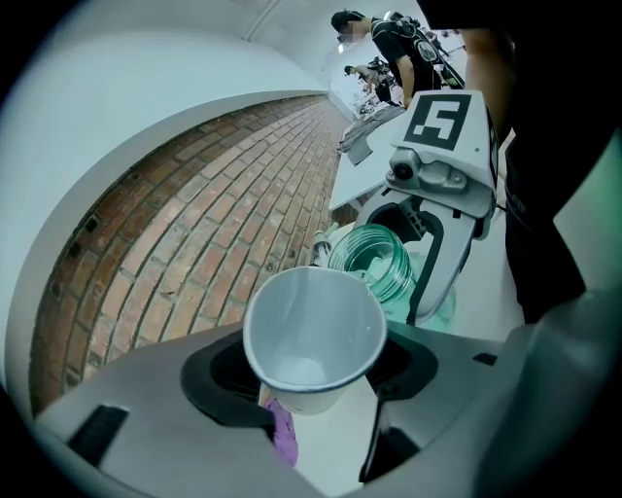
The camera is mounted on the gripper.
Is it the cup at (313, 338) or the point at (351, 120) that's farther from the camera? the point at (351, 120)
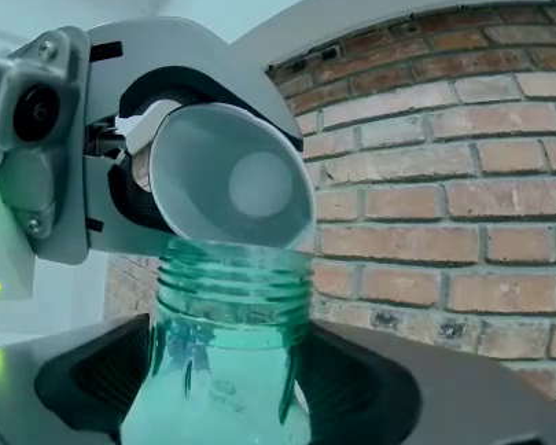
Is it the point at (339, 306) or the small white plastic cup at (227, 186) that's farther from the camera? the point at (339, 306)
